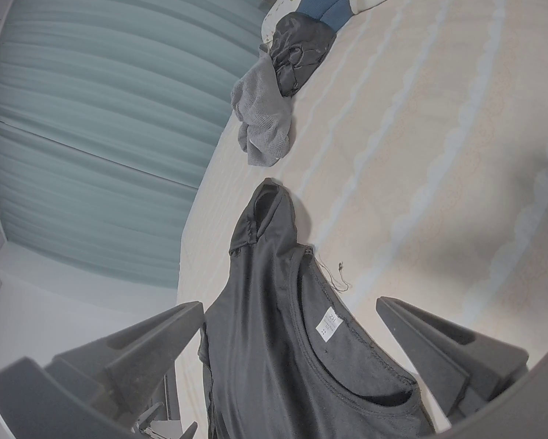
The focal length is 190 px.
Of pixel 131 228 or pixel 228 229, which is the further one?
pixel 131 228

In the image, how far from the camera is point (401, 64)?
0.151 metres

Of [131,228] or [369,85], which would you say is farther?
[131,228]

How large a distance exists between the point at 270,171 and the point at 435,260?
0.312m

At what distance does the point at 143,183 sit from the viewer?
1.484 m

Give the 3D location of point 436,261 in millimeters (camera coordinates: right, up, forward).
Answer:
(115, -32, 108)

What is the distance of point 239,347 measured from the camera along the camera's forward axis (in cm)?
30.1

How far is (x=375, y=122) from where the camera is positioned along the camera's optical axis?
17.7 cm

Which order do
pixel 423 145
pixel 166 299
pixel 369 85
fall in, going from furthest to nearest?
pixel 166 299
pixel 369 85
pixel 423 145

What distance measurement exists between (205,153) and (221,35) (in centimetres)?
91.4

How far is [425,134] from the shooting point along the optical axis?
0.127 meters

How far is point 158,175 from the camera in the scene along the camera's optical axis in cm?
148.4

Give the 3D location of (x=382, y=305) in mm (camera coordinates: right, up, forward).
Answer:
(53, -43, 82)

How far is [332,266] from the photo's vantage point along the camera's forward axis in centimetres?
19.1

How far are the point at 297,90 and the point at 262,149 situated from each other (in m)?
0.168

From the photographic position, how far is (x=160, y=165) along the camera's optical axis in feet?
4.709

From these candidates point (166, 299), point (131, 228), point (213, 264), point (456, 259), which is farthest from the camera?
point (166, 299)

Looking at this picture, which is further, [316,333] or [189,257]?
[189,257]

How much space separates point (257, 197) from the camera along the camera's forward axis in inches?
11.71

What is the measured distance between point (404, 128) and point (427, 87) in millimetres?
52

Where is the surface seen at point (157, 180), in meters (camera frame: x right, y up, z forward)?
(-1.020, 0.327, 1.509)

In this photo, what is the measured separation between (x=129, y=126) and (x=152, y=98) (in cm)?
28.5

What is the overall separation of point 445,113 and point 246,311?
37.3cm
